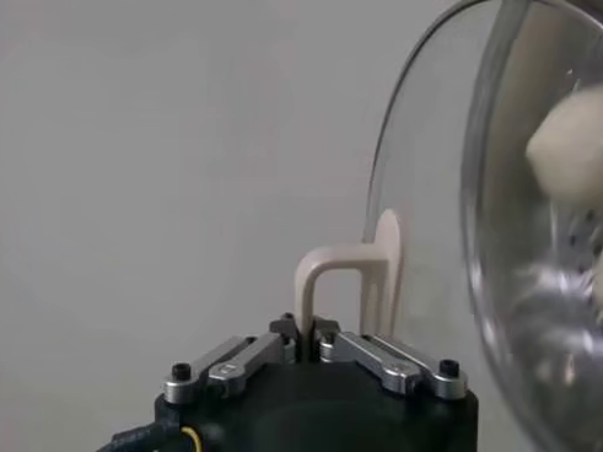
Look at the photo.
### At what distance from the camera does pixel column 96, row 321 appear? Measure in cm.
The depth at pixel column 96, row 321 is 57.0 centimeters.

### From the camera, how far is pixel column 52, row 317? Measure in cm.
The depth at pixel column 52, row 317 is 57.0 centimeters.

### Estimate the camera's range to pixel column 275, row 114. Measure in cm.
From the lens, pixel column 275, row 114 is about 52.2 centimeters away.

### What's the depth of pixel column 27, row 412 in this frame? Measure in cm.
Along the camera's viewing axis, pixel column 27, row 412 is 59.0 centimeters out.

